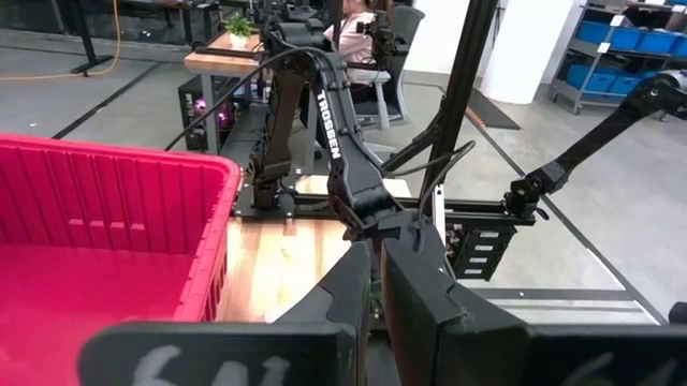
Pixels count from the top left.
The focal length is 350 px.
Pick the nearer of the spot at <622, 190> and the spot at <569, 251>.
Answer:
spot at <569, 251>
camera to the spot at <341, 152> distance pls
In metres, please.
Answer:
0.48
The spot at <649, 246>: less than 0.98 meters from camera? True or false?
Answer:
False.
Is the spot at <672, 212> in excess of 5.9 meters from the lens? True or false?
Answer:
False.
